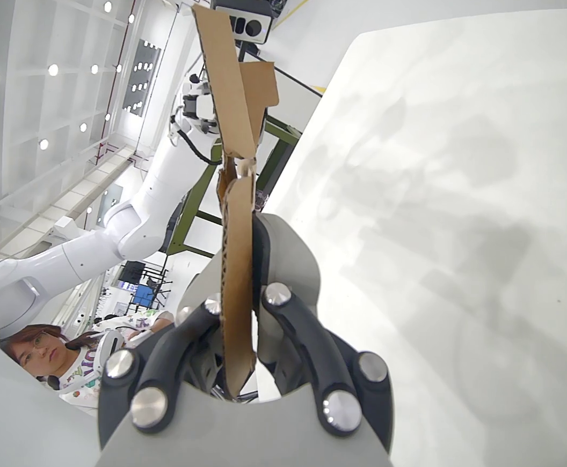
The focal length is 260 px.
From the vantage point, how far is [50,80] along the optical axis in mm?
3687

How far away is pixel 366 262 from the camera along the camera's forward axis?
31.8 cm

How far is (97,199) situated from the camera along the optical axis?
203.51 inches

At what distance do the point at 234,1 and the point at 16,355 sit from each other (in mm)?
1078

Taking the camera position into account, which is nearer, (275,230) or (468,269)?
(275,230)

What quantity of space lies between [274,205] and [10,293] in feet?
1.810

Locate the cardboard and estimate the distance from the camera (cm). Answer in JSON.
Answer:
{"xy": [237, 260], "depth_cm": 8.9}

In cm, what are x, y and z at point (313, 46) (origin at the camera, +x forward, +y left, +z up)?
(240.4, -29.7, 183.3)

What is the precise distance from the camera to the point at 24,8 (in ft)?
9.064

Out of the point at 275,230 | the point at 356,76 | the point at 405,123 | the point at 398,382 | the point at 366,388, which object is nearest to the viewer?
the point at 366,388

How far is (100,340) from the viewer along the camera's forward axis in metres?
0.846

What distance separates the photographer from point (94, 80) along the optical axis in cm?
465.7

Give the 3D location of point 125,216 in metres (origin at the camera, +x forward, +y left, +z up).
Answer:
(0.478, 0.314, 0.037)

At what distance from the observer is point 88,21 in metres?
3.887

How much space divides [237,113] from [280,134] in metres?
0.796

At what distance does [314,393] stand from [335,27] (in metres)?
2.772

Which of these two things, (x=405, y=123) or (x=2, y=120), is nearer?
(x=405, y=123)

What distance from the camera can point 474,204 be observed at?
22.4 centimetres
